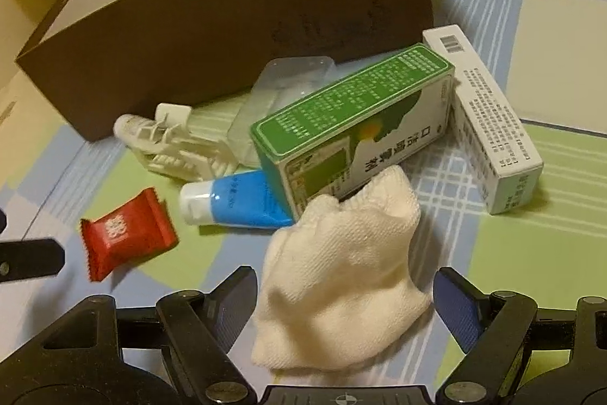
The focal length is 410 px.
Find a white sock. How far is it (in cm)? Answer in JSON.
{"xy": [341, 280], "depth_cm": 17.1}
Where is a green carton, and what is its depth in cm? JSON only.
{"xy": [347, 139], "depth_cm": 20.2}
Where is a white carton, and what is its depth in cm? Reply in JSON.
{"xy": [494, 128], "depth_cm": 20.6}
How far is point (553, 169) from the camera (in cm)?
22.6
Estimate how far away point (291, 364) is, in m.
0.17
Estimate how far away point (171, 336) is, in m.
0.07
